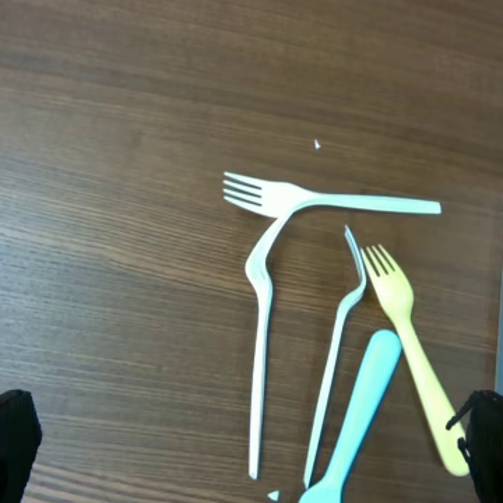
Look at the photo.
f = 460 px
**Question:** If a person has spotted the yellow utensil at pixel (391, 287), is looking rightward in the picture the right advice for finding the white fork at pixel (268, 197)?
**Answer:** no

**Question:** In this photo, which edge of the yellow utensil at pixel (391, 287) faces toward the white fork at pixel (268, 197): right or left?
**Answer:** left

